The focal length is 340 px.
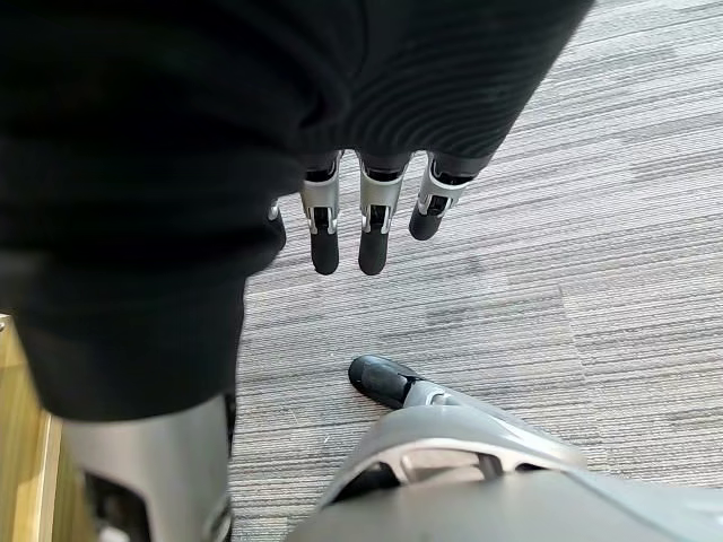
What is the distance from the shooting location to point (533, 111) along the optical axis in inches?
22.79

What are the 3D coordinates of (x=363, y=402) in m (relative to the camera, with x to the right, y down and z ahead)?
(0.017, 0.185, 0.527)

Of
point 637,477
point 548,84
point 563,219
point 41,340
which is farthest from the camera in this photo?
point 548,84

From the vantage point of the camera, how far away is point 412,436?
0.117m

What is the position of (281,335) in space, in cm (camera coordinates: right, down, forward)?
(-12.2, 9.1, 58.9)

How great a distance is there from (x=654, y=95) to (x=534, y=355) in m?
0.459

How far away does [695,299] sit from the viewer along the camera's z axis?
0.447 m

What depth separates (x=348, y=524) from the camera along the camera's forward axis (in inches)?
3.26

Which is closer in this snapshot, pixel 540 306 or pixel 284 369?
pixel 540 306

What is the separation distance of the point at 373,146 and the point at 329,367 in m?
0.510

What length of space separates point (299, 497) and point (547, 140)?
2.249 feet

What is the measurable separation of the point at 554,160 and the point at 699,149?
0.648ft

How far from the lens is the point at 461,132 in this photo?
0.074m

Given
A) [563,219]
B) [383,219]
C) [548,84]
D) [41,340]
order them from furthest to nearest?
1. [548,84]
2. [563,219]
3. [383,219]
4. [41,340]

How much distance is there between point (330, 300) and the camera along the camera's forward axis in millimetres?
584

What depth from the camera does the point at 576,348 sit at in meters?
0.470

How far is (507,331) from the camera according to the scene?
1.636ft

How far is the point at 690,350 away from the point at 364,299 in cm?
44.3

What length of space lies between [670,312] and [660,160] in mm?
230

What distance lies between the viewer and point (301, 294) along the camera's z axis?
601 mm

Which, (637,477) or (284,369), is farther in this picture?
(284,369)

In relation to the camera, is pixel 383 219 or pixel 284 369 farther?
pixel 284 369

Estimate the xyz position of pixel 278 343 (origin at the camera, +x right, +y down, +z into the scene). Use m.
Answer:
(-0.127, 0.104, 0.587)
